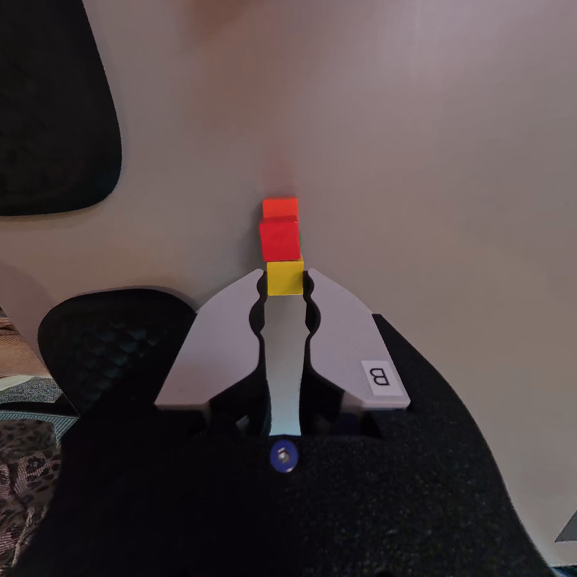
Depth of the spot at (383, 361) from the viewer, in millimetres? The spot at (383, 361) sits about 76 millimetres away.
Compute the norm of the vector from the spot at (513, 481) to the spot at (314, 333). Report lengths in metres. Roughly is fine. Approximately 0.40 metres.
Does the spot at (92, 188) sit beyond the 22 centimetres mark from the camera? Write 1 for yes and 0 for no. 0
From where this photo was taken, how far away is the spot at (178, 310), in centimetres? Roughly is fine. 18 centimetres or so.
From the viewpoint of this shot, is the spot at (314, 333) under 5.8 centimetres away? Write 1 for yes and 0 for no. 0
